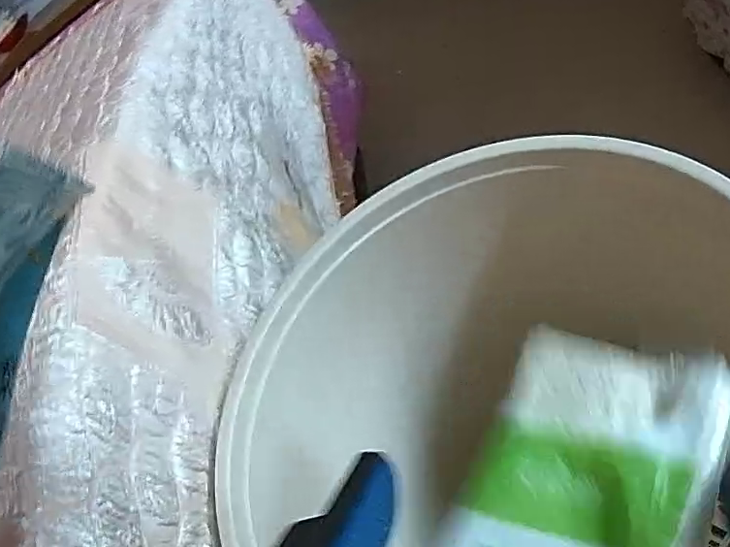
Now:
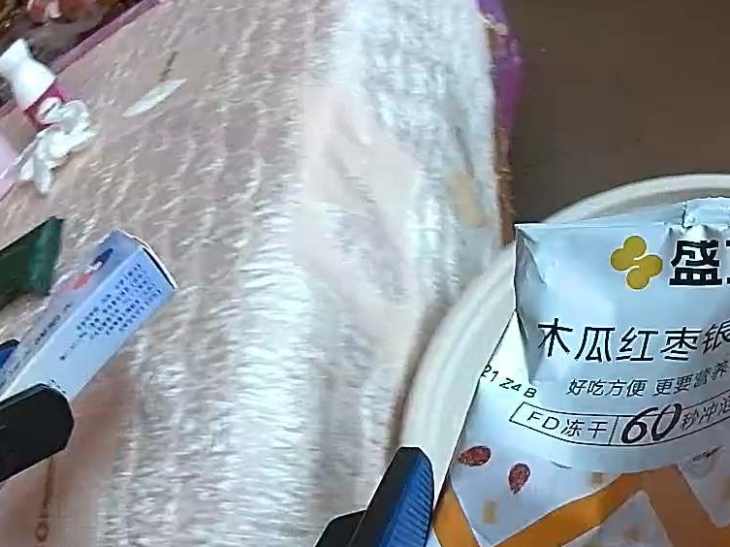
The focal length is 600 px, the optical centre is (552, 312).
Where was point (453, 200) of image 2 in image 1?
[277, 233]
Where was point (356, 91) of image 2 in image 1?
[141, 141]
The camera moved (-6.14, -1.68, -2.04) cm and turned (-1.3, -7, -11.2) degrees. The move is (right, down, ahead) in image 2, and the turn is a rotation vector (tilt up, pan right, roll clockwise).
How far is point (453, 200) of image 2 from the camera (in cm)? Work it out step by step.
Same point in image 1: (277, 233)
Lens distortion: too large to triangulate
Depth by eye ≈ 43.4 cm
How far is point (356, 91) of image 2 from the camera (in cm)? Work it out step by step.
Same point in image 1: (141, 141)
Lens distortion: too large to triangulate
Depth by eye ≈ 31.4 cm
